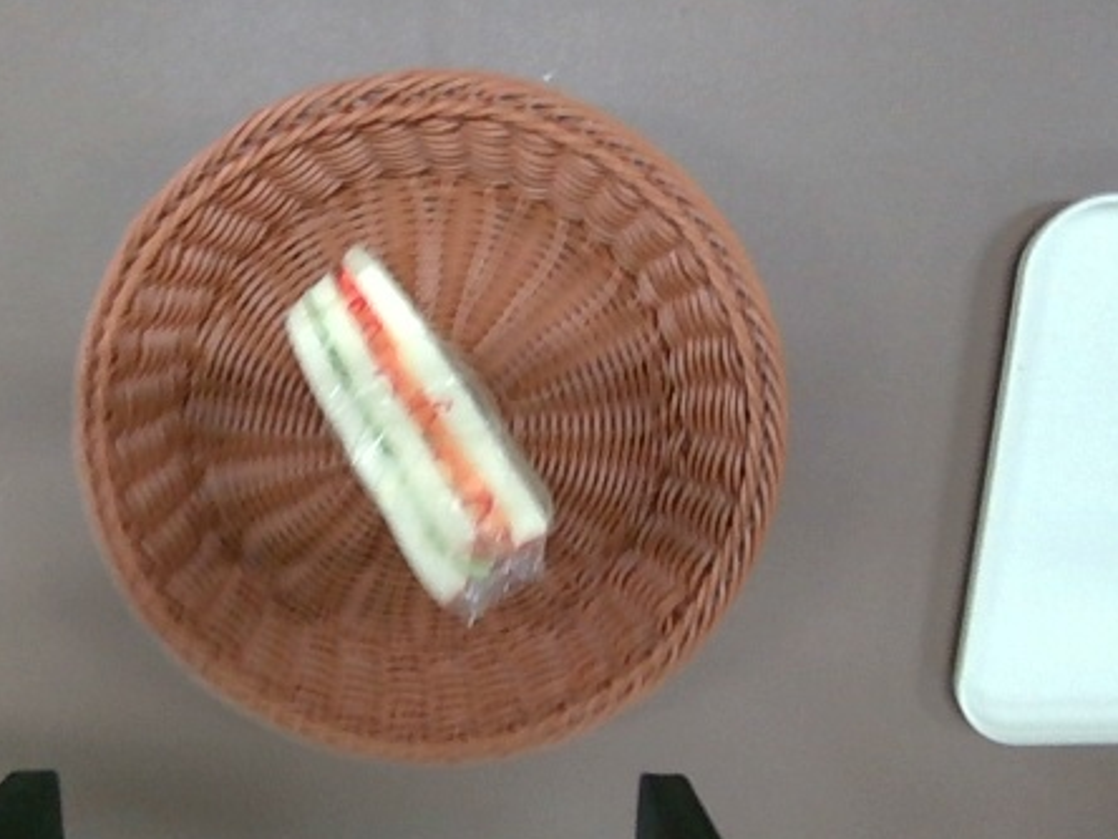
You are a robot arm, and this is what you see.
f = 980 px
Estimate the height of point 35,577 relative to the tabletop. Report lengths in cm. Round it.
0 cm

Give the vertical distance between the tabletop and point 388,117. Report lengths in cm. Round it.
6 cm

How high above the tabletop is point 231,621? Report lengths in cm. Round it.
3 cm

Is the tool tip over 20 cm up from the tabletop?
Yes

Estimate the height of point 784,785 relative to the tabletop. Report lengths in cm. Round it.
0 cm

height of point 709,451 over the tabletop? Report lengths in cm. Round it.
3 cm

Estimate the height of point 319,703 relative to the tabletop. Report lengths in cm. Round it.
5 cm

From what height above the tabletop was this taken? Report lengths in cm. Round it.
44 cm

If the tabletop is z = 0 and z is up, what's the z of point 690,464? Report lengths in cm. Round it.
3 cm

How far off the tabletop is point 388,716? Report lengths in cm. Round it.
4 cm

